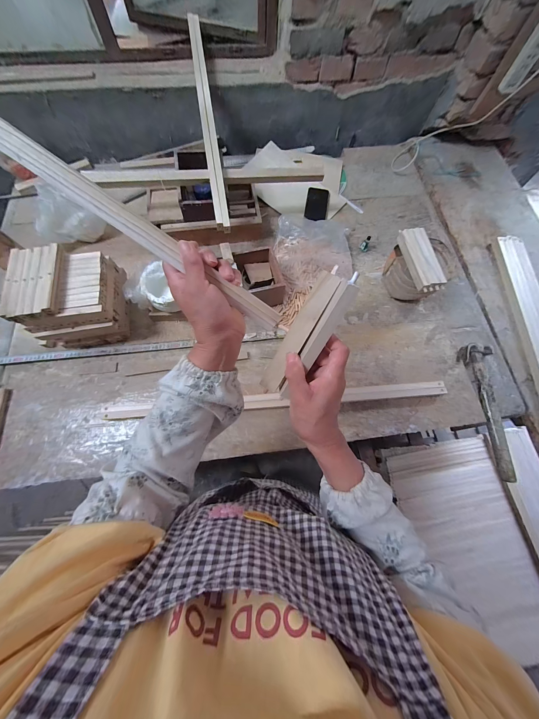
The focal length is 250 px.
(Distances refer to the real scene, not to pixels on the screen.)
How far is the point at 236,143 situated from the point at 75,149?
1.856ft

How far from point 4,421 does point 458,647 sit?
0.873 metres

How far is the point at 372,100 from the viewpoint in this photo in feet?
2.850

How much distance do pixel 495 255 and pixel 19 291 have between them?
128.7cm

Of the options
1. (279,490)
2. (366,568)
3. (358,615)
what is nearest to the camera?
(358,615)

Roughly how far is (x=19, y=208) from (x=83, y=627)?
118.2 cm

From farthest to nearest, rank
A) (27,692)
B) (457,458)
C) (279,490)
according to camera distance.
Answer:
(457,458)
(279,490)
(27,692)

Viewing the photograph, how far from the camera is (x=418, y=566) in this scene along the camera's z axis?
282 mm

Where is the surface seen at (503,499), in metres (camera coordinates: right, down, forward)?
(1.049, 0.625, 1.102)

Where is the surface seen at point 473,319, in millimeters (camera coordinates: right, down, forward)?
(612, -120, 740)

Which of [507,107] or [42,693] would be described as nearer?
[42,693]

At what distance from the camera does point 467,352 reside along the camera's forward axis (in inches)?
26.17

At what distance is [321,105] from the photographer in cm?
84.7

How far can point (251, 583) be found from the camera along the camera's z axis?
179 millimetres

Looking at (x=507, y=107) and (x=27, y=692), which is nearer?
(x=27, y=692)

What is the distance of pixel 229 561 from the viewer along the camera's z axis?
20.4 cm

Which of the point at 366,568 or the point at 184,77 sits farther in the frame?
the point at 184,77

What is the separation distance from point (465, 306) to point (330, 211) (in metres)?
0.533

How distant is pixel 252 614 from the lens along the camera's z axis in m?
0.177

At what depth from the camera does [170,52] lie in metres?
0.777

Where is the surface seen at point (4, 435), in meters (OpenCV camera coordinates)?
(-0.614, 0.175, 0.569)

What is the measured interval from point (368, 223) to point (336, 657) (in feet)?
3.277

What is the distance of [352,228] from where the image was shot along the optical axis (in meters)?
0.834
